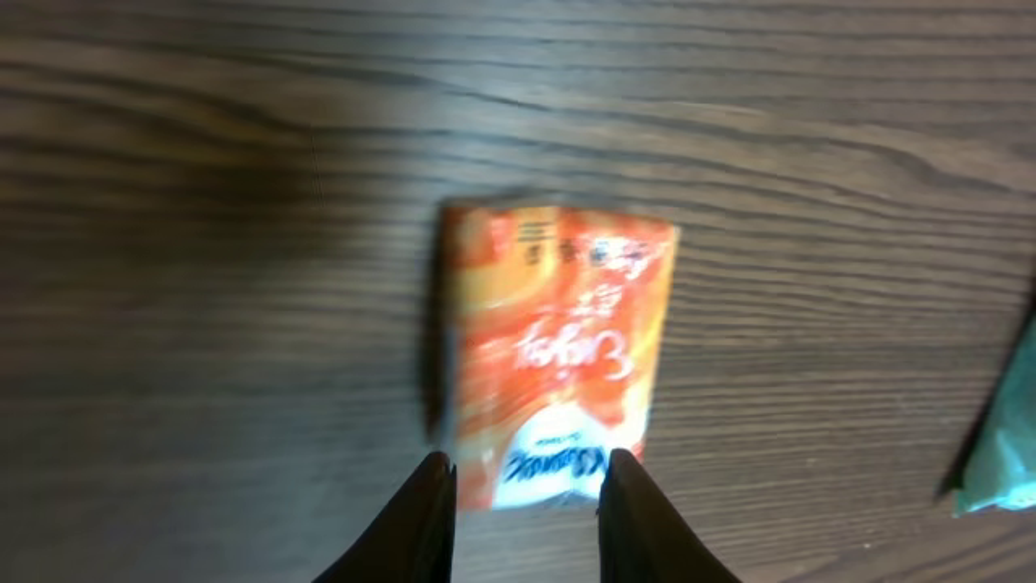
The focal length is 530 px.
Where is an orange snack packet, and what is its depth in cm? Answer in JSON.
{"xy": [559, 276], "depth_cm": 11.7}
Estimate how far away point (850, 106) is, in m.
0.158
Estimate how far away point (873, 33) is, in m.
0.154
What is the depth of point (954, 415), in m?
0.209
